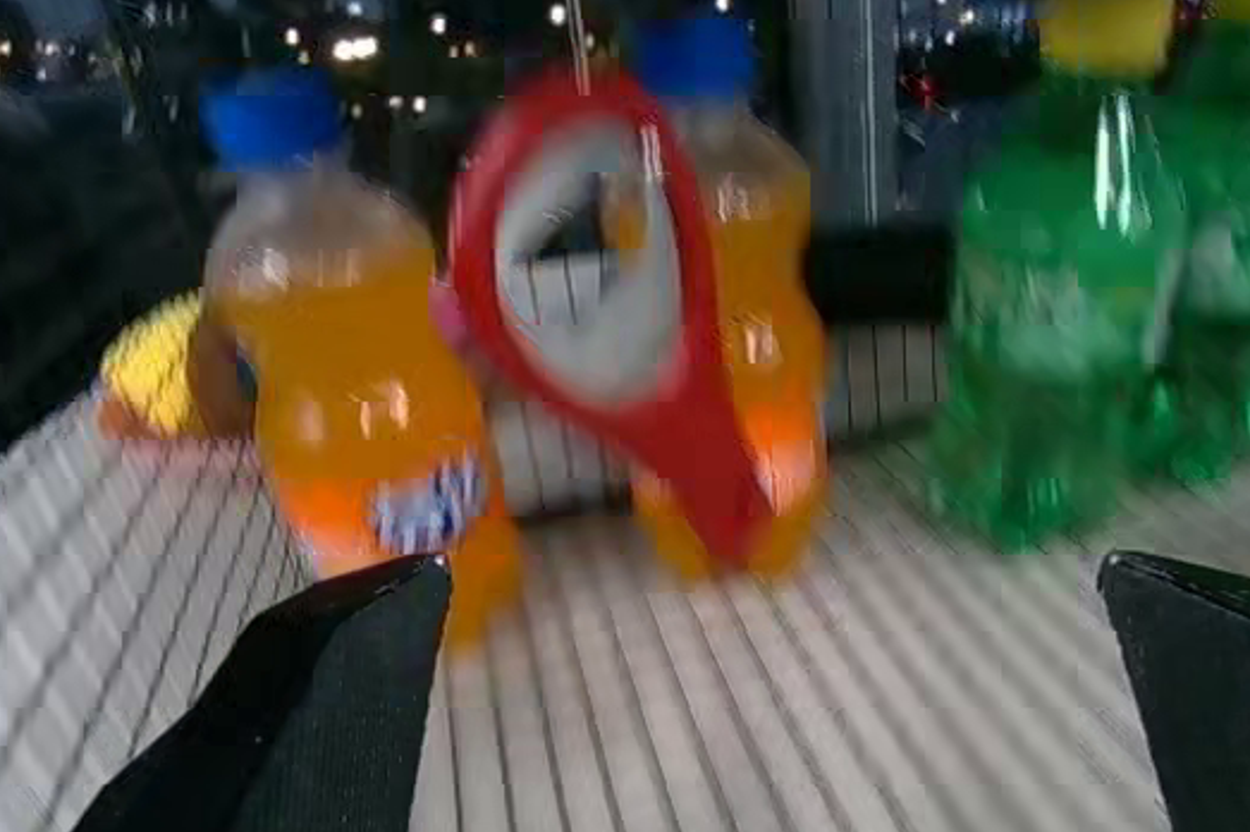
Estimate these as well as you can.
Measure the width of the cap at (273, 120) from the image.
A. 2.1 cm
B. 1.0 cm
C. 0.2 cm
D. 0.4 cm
A.
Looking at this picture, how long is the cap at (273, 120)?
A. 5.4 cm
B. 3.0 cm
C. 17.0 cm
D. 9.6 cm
B.
